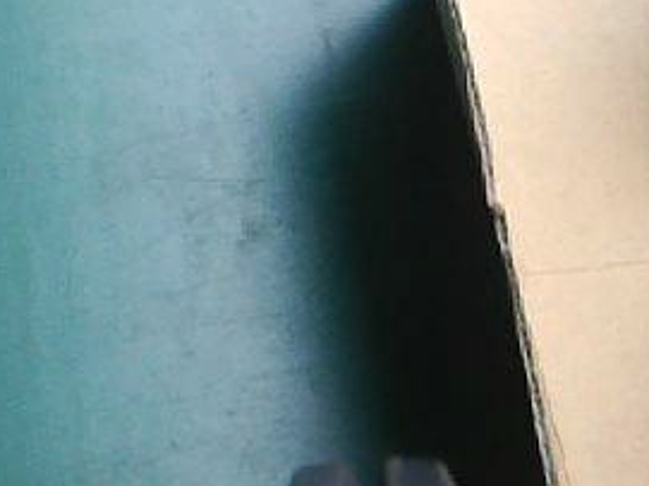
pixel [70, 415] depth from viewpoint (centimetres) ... 28.7
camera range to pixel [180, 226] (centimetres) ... 31.0
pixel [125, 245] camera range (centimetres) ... 30.5
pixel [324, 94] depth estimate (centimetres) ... 33.3
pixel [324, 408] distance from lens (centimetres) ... 30.0
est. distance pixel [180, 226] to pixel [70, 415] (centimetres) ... 5.6
